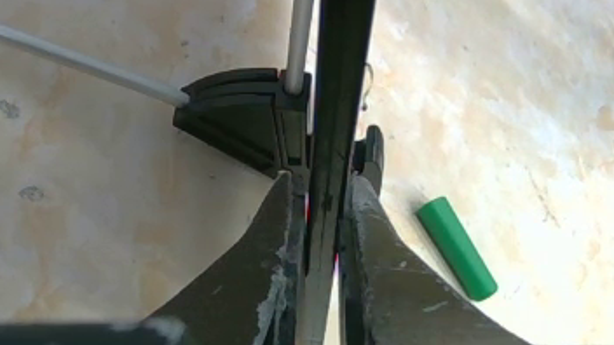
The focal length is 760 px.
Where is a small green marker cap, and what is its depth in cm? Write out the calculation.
Position in the image: (436, 215)
Endpoints: (428, 202), (487, 295)
Apparent span = sqrt((487 - 428)**2 + (295 - 202)**2) = 110 px
Actual span ~ 4.1 cm
Distance from the camera = focal length * actual span / apparent span = 760 * 4.1 / 110 = 28.3 cm
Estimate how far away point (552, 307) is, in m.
0.316
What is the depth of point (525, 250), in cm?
32.3
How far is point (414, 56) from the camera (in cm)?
33.5
